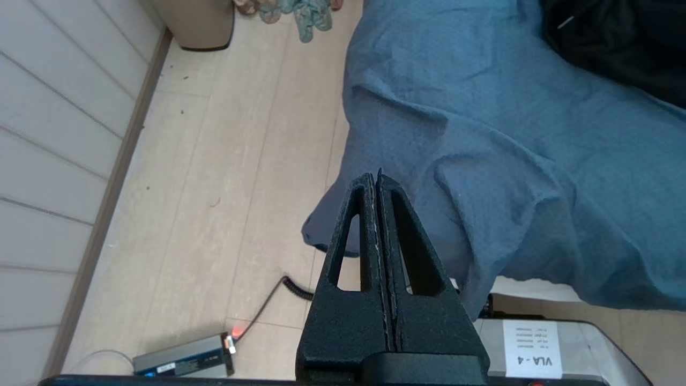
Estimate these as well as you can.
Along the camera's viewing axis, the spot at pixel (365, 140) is 49.8 cm out.
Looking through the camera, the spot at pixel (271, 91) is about 117.9 cm away.
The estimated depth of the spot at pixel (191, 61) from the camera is 122.4 cm.
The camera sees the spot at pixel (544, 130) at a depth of 46.2 cm.
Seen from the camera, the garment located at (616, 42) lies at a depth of 41.9 cm.
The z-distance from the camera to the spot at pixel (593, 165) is 44.2 cm.
